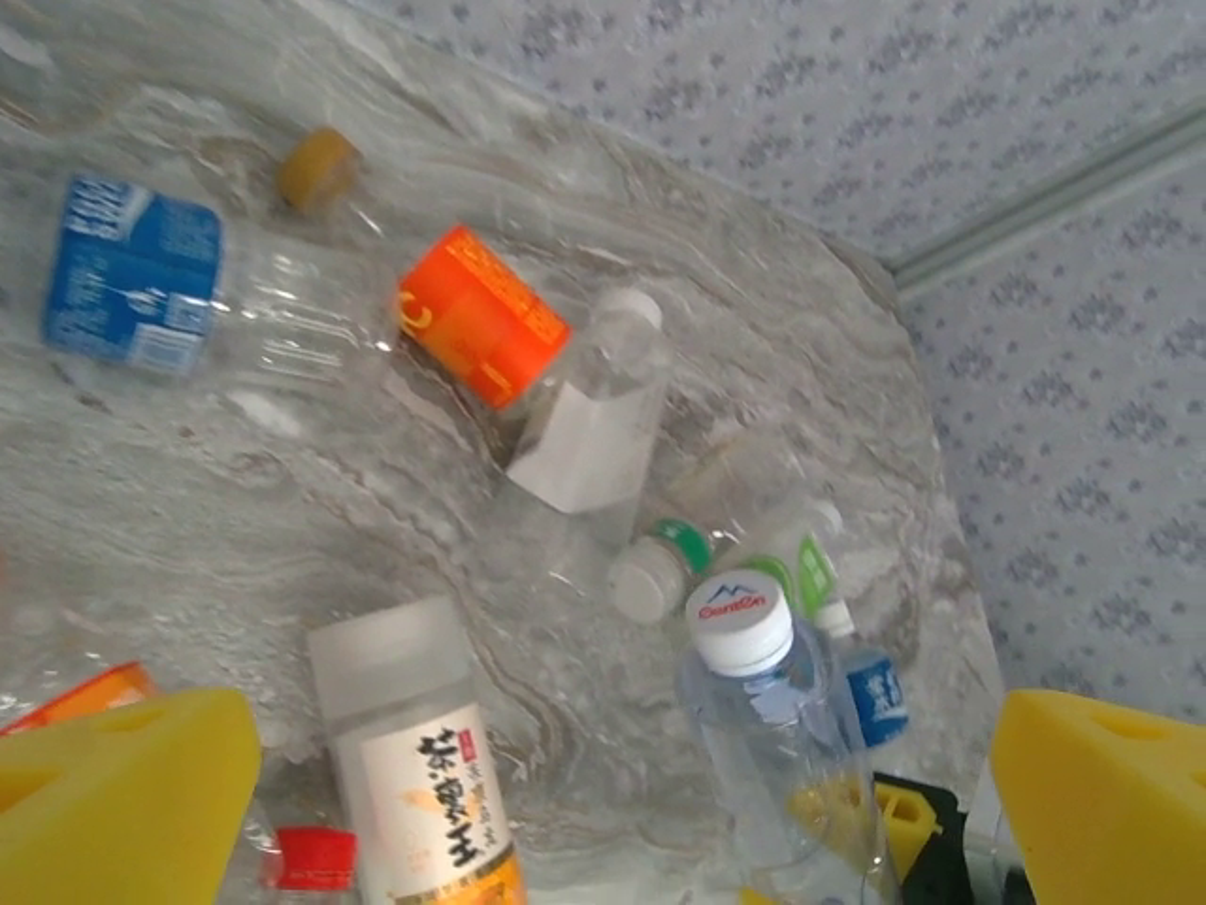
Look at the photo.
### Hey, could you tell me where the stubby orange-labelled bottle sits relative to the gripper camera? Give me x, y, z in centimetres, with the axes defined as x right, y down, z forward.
(-6.1, -6.4, 34.6)

